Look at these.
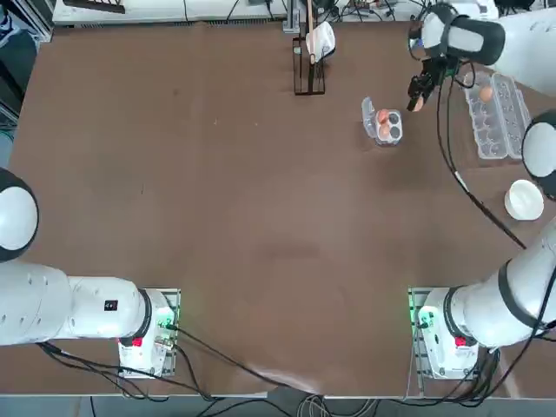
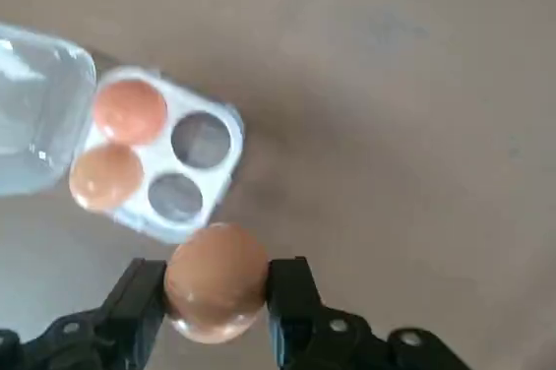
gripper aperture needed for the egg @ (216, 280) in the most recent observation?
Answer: 3.3 centimetres
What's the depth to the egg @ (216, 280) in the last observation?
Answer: 11.8 centimetres
